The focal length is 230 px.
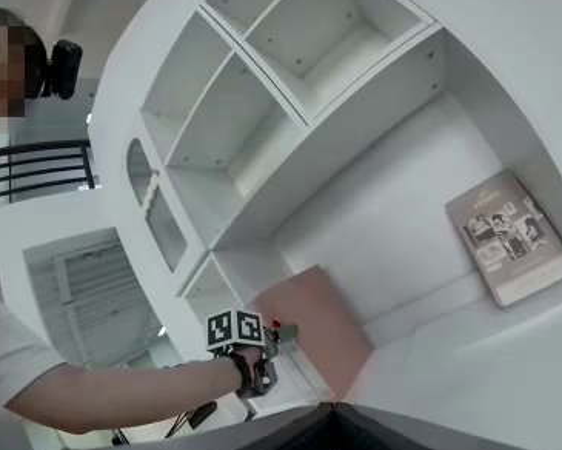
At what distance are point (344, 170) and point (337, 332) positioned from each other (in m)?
0.458

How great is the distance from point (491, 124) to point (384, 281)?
1.536 ft

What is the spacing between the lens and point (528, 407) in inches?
4.43

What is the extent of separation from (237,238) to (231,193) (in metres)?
0.238

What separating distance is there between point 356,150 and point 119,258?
2.874m

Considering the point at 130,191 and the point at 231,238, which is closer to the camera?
the point at 231,238

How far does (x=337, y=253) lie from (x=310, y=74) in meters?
0.552

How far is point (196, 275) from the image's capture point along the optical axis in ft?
2.344

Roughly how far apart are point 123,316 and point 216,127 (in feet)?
14.061

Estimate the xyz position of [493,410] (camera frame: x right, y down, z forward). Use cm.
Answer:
(25.8, 21.7, 14.8)

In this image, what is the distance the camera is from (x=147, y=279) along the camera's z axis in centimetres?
157.7

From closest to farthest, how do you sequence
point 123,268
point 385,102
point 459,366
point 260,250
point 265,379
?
point 459,366 → point 265,379 → point 385,102 → point 260,250 → point 123,268

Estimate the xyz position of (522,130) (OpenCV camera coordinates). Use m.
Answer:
(0.352, -0.179, 0.246)

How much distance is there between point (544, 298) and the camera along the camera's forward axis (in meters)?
0.233

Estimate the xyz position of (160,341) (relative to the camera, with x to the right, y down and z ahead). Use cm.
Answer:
(-334.6, 287.0, 556.2)

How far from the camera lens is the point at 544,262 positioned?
257 mm

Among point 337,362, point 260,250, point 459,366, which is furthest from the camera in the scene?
point 260,250

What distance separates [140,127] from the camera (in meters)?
0.817

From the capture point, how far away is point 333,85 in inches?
25.50

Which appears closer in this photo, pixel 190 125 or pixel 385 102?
pixel 385 102

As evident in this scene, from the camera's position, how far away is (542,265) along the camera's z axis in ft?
0.846

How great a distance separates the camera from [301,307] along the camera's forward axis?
1.849 ft
